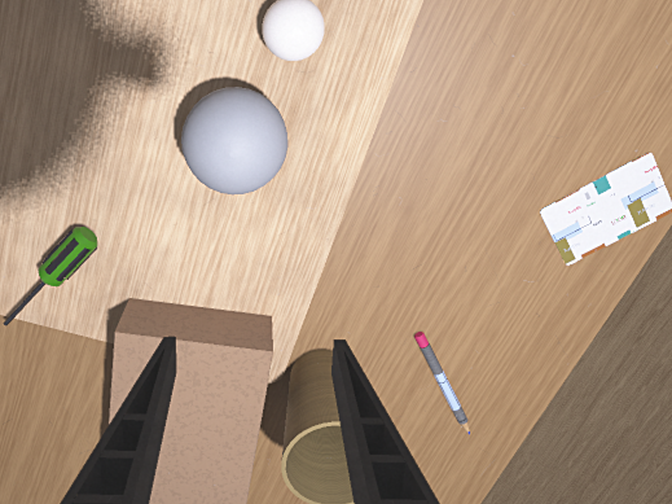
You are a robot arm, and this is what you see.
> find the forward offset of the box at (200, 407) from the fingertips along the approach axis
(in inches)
~9.9 inches.
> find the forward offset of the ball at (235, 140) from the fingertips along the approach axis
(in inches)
~9.4 inches.
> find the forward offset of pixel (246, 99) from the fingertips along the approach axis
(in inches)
~10.1 inches.
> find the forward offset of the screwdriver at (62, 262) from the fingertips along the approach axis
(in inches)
~11.2 inches.
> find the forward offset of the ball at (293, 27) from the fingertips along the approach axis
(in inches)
~10.5 inches.
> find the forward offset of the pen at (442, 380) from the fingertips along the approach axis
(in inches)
~11.8 inches.
